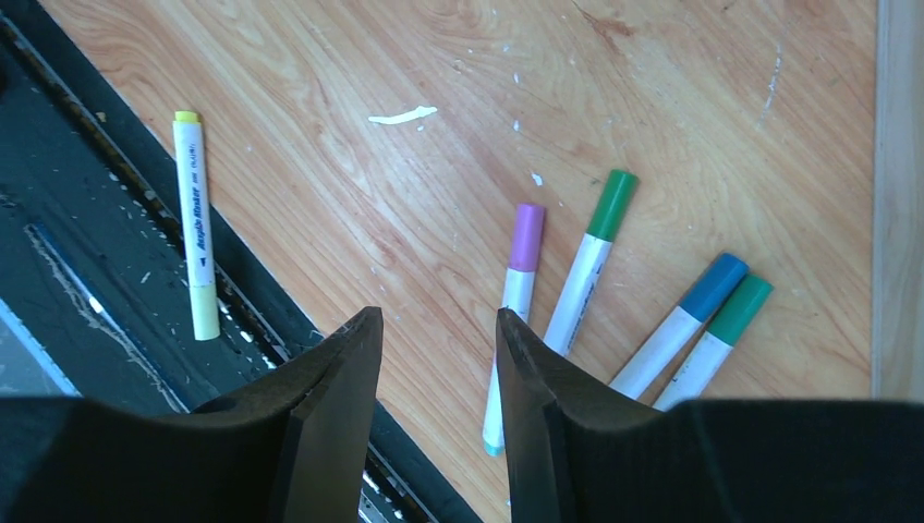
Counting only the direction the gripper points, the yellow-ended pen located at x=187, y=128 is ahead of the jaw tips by 13cm.
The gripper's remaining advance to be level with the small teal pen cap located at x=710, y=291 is 4cm.
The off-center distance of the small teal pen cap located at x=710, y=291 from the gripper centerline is 11cm right.
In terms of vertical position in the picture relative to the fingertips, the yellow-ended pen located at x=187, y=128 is further up.
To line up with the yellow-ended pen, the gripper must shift left.
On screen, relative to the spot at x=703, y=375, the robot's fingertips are higher.
